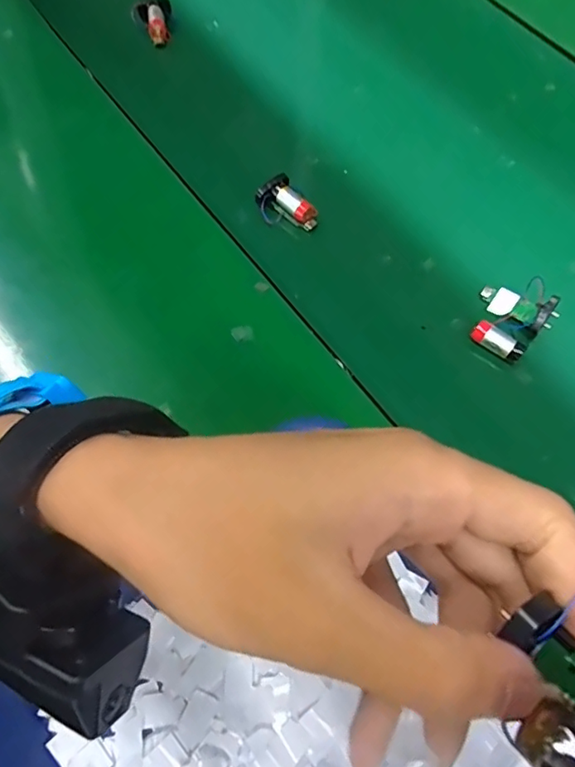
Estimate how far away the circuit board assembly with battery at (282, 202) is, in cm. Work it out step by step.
Edges: (266, 182), (310, 232)
Physical size ≈ 5.4 cm
Size in the image = sqrt((310 - 266)^2 + (232 - 182)^2) = 67 px
Focal length ≈ 550 px
Distance from the camera = focal length * physical size / size in the image = 550 * 5.4 / 67 = 44.3 cm
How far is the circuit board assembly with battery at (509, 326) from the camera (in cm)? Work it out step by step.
Edges: (472, 327), (550, 327)
Physical size ≈ 5.7 cm
Size in the image = 550 - 472 = 78 px
Distance from the camera = focal length * physical size / size in the image = 550 * 5.7 / 78 = 40.2 cm
